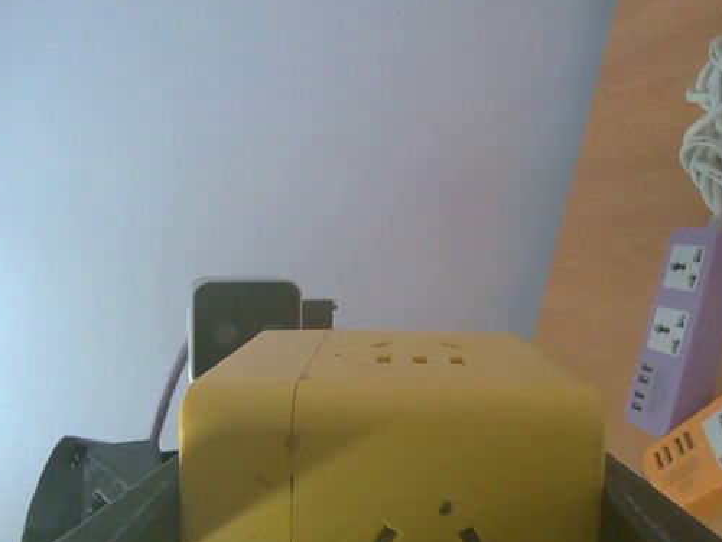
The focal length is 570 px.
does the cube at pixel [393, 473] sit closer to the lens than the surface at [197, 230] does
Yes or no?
Yes.
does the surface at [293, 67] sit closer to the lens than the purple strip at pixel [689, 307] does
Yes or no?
No.
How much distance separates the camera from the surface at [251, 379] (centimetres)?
About 8.0 centimetres.
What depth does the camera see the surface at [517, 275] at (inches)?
About 28.1 inches.
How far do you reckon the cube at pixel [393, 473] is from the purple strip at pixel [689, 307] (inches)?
About 15.7 inches.
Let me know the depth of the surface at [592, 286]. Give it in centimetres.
About 57.1 centimetres.
